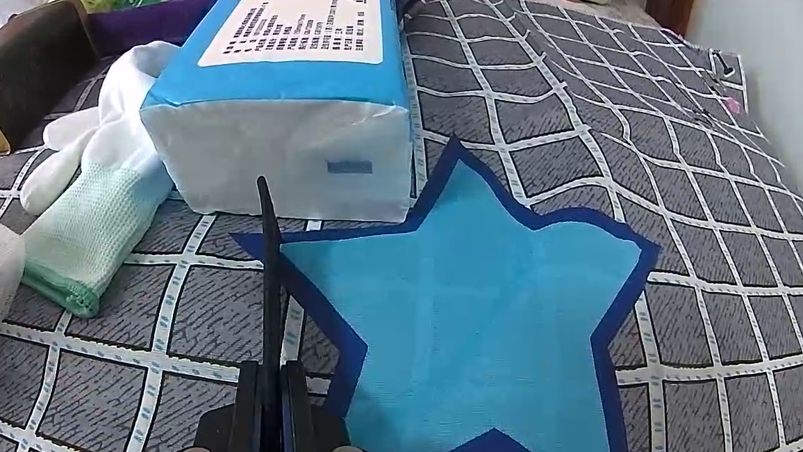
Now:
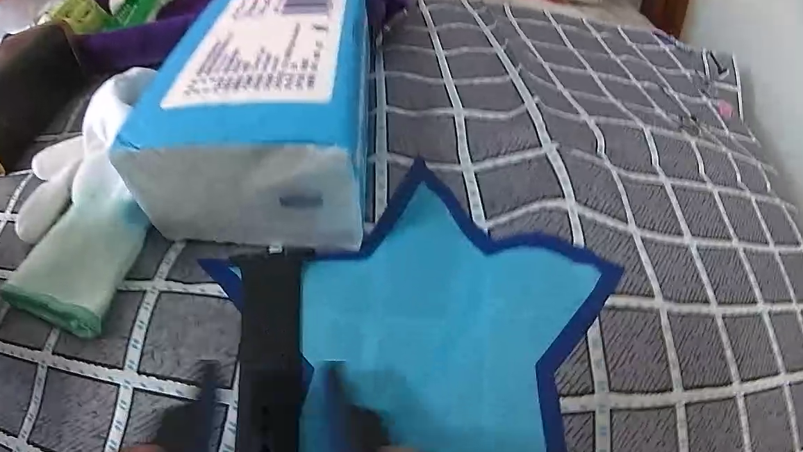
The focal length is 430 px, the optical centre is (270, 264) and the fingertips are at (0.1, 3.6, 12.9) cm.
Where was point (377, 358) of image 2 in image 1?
[432, 328]
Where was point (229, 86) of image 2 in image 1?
[272, 46]
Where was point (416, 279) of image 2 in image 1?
[464, 251]
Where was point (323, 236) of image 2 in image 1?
[366, 207]
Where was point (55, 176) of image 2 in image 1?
[67, 146]
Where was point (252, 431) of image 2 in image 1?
[304, 413]
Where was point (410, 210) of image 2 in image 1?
[451, 185]
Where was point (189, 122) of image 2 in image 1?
[233, 78]
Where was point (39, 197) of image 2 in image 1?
[49, 166]
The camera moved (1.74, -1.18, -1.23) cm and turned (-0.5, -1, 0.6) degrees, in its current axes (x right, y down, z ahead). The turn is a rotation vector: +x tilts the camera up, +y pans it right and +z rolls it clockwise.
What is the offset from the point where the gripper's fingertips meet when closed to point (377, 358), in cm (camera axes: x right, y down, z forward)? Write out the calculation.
Match in image 1: (432, 328)
Lens distortion: too large to triangulate
Estimated depth ~ 13.6 cm
Right of the camera ~ 3.5 cm
Down from the camera ~ 3.1 cm
From the fingertips = (right, down, depth) - fingertips = (3.5, 3.1, 13.6) - (0.1, 3.6, 12.9) = (3.4, -0.5, 0.7) cm
Between the fingers? maybe
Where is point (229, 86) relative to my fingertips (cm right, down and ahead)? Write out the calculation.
Match in image 1: (272, 46)
Lens distortion: large, but it mostly cancels out here
Without the rotation = (272, 46) rotated by (0.5, 1, -0.6) degrees = (277, 41)
Disparity in x = 277 - 229 = 48 px
Pixels from centre = 277 - 270 = 7 px
Depth = (focal length * move right - pixels from centre * move ahead) / disparity = (430 * 1.74 - 7 * (-1.23)) / 48 = (748.2 - (-8.61)) / 48 = 756.81 / 48 = 15.8 cm
Right of the camera ~ -1.6 cm
Down from the camera ~ -7.0 cm
From the fingertips = (right, down, depth) - fingertips = (-1.6, -7.0, 15.8) - (0.1, 3.6, 12.9) = (-1.7, -10.6, 2.9) cm
Between the fingers? no
